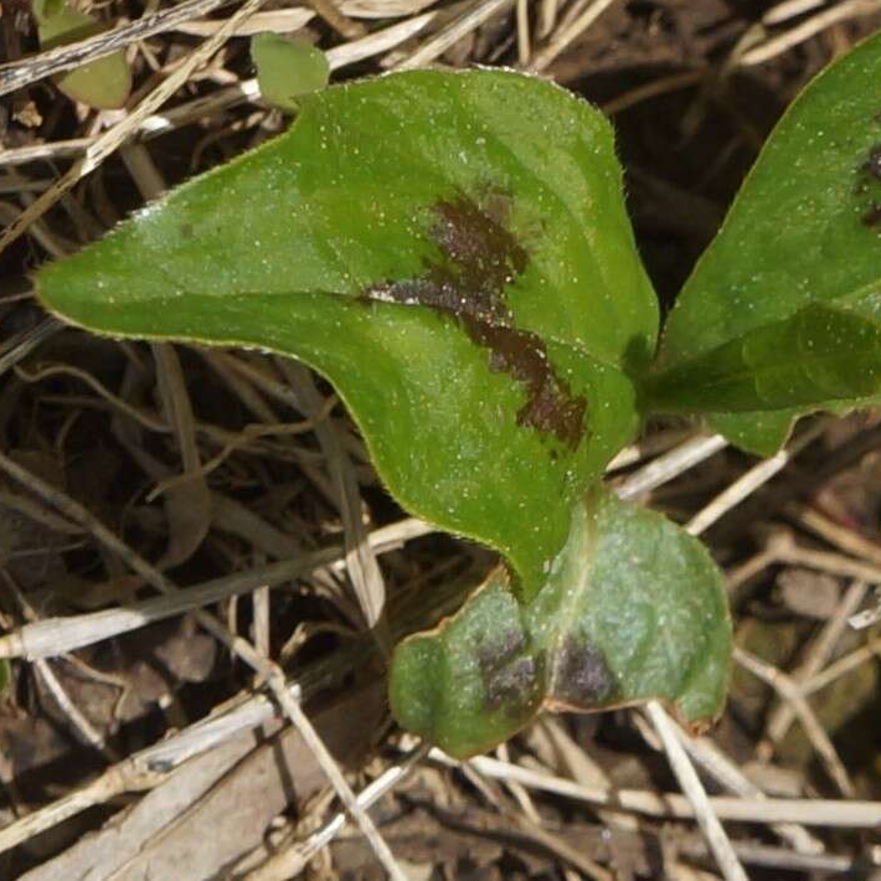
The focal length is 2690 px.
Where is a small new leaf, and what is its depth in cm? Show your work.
Position in the image: (418, 289)
Edge pixels: (169, 197), (628, 377)
Apparent size = √((628 − 169)² + (377 − 197)²) = 493 px
Actual size ≈ 2.7 cm
Distance = focal length × actual size ÷ apparent size = 2690 × 2.7 ÷ 493 = 14.7 cm
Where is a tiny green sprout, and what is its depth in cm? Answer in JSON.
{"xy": [829, 286], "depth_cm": 16.1}
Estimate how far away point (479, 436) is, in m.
0.145
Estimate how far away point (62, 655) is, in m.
0.173
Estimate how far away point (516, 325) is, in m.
0.152
